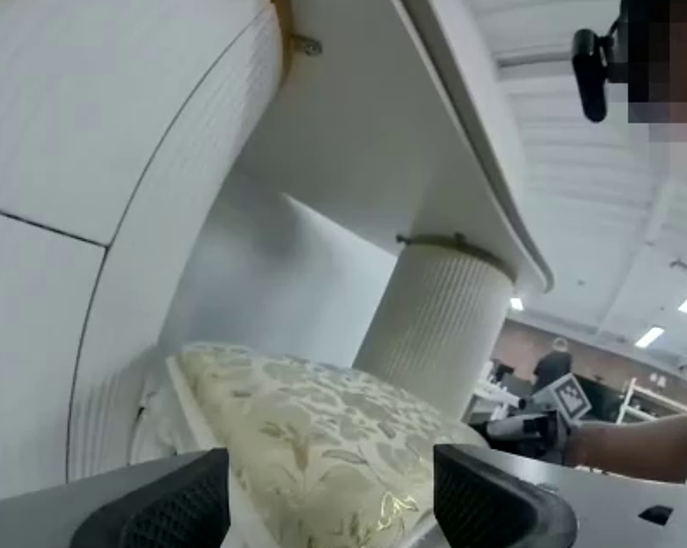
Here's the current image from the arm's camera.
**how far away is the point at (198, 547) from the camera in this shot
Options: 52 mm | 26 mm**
52 mm

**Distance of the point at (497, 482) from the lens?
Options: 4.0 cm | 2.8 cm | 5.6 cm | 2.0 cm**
5.6 cm

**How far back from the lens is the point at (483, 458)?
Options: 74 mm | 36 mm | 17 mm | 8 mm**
74 mm

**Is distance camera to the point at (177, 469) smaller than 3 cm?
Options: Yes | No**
No

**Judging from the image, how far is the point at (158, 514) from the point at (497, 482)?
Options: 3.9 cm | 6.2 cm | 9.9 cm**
9.9 cm

